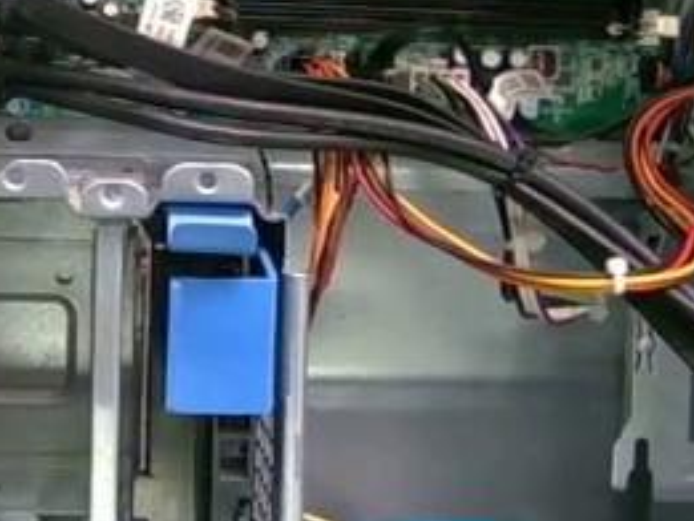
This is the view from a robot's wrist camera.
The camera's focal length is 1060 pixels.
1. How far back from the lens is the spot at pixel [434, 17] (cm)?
34.1
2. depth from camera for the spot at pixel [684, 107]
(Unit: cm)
34.9
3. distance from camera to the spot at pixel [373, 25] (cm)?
33.6
